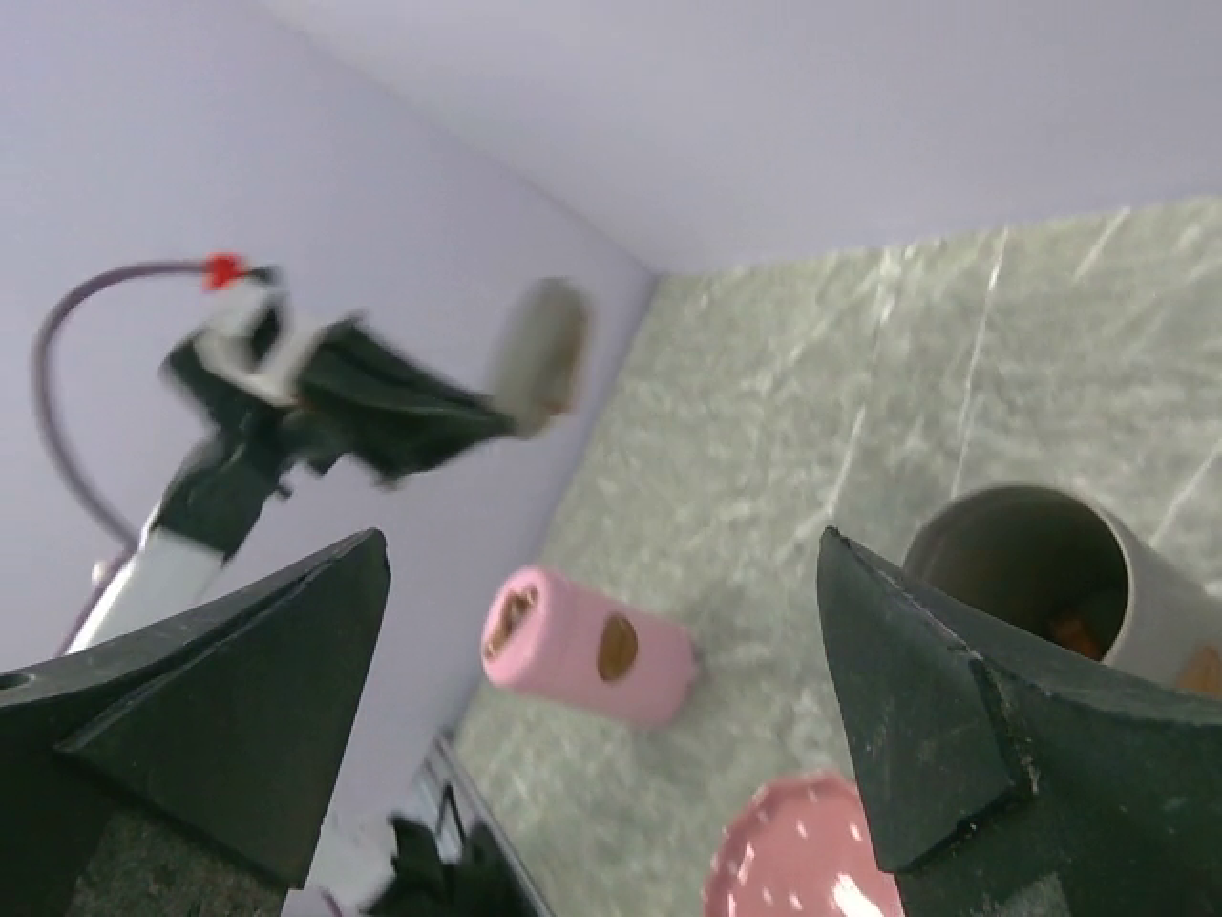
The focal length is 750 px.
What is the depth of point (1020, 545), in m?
0.379
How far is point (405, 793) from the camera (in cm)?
102.4
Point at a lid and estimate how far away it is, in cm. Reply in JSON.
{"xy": [795, 854], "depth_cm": 51.3}
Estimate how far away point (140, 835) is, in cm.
7.6
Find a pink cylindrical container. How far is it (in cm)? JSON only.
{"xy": [566, 644], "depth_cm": 61.4}
